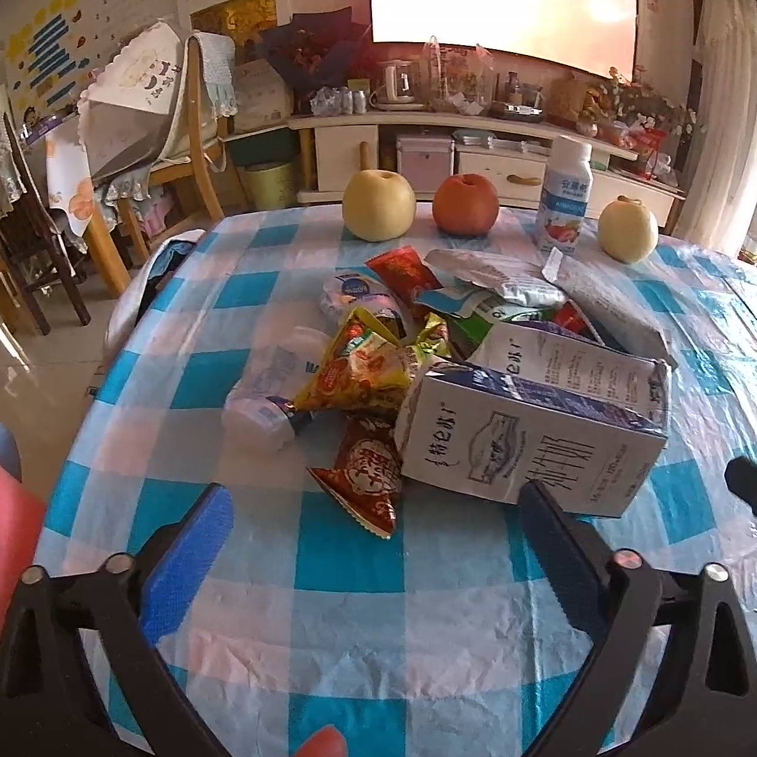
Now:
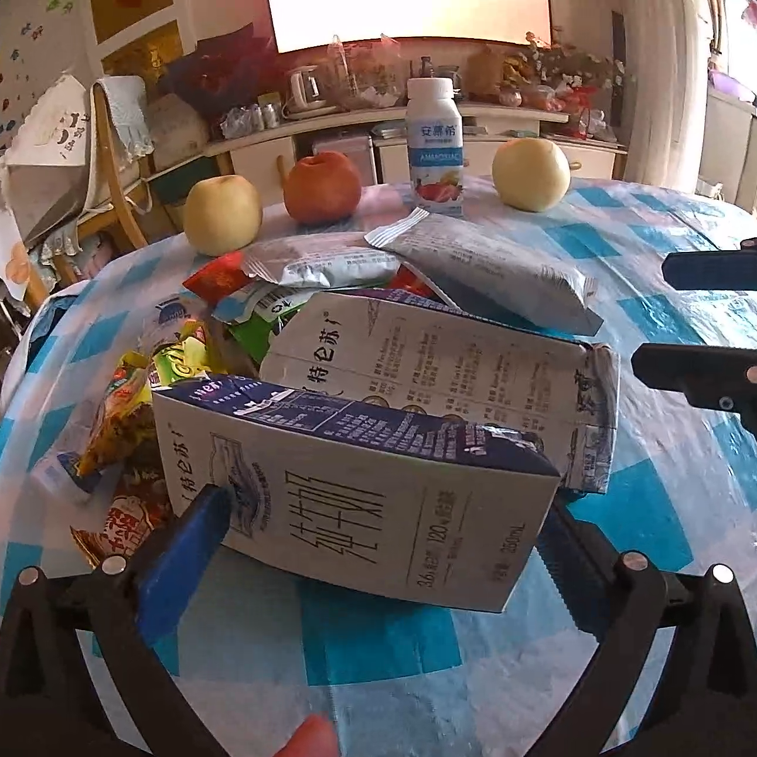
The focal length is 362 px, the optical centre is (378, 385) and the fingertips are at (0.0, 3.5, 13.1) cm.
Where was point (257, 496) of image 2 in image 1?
[513, 453]
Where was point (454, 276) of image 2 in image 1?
[597, 317]
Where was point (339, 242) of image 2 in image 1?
[521, 270]
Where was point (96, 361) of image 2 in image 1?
[251, 313]
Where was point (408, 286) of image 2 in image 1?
[571, 317]
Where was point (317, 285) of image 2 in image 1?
[520, 303]
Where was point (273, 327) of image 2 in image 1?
[494, 328]
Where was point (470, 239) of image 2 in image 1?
[602, 288]
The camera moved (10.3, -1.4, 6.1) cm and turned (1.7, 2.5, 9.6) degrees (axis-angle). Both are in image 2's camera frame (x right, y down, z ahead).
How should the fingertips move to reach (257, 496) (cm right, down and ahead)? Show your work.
In image 1: (513, 453)
Lens distortion: too large to triangulate
Estimated depth ≈ 9.8 cm
Right of the camera ≈ -3.5 cm
Down from the camera ≈ 3.2 cm
Offset = (right, down, depth) - fingertips = (-3.5, 3.2, 9.8) - (0.0, 3.5, 13.1) = (-3.5, -0.3, -3.3) cm
Between the fingers? maybe
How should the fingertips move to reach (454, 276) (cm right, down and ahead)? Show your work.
In image 1: (597, 317)
Lens distortion: too large to triangulate
Estimated depth ≈ 18.2 cm
Right of the camera ≈ 4.1 cm
Down from the camera ≈ -5.8 cm
Offset = (right, down, depth) - fingertips = (4.1, -5.8, 18.2) - (0.0, 3.5, 13.1) = (4.1, -9.3, 5.1) cm
Between the fingers? no
